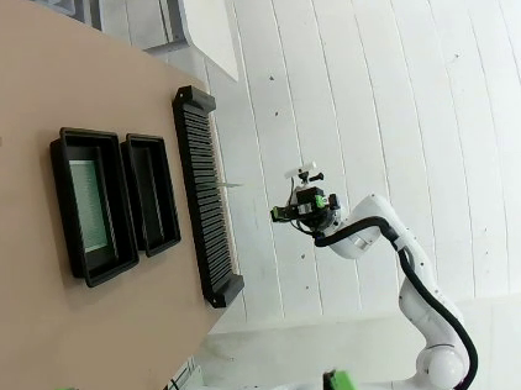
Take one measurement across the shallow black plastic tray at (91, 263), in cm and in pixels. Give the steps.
Physical size ≈ 19.0 cm
Edge pixels: (81, 130), (107, 280)
Size in pixels = √((107 - 81)² + (280 - 130)²) = 152 px
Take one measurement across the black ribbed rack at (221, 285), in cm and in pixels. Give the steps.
Physical size ≈ 47.4 cm
Edge pixels: (191, 87), (225, 306)
Size in pixels = √((225 - 191)² + (306 - 87)²) = 222 px
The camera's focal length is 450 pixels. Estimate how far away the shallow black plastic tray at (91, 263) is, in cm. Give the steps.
Distance from the camera = focal length · physical size / size in pixels = 450 · 19.0 / 152 = 56.2 cm
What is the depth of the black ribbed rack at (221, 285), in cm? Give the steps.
Distance from the camera = focal length · physical size / size in pixels = 450 · 47.4 / 222 = 96.1 cm
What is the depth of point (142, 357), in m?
0.667
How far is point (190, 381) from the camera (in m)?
1.172
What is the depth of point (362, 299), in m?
2.063
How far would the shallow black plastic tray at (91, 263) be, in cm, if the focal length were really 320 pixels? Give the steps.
Distance from the camera = focal length · physical size / size in pixels = 320 · 19.0 / 152 = 40.0 cm
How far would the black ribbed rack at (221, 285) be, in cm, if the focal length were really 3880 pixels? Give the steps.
Distance from the camera = focal length · physical size / size in pixels = 3880 · 47.4 / 222 = 828.4 cm
